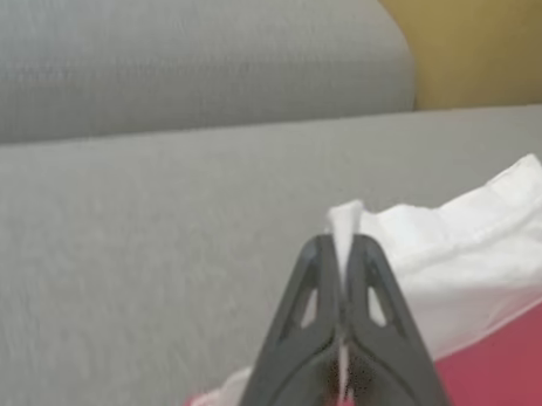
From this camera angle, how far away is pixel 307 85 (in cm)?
55.2

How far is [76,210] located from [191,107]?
208 millimetres

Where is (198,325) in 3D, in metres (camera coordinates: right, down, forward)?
(-0.032, 0.055, 0.262)

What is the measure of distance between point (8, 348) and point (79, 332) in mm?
26

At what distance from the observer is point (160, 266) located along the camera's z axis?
0.929 ft

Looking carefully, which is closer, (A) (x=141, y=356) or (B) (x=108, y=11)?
(A) (x=141, y=356)

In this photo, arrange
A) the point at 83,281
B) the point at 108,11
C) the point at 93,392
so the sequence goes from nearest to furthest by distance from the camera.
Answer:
the point at 93,392 → the point at 83,281 → the point at 108,11

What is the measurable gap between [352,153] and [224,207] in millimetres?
122

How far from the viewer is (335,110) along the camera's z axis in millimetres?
578

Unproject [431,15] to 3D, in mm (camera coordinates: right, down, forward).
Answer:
(194, -228, 679)

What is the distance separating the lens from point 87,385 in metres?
0.23

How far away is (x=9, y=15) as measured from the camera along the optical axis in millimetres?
435

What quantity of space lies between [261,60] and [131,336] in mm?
332

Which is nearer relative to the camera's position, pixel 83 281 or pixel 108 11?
pixel 83 281

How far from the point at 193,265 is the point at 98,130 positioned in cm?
20.6

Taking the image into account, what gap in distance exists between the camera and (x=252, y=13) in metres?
0.54

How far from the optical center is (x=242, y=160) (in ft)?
1.21

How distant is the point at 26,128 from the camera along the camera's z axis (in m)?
0.42

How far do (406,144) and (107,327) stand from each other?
272 mm

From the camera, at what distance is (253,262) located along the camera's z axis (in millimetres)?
299

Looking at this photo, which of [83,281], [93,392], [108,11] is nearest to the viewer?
[93,392]

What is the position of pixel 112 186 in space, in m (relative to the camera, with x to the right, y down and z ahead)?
(-0.085, -0.009, 0.323)
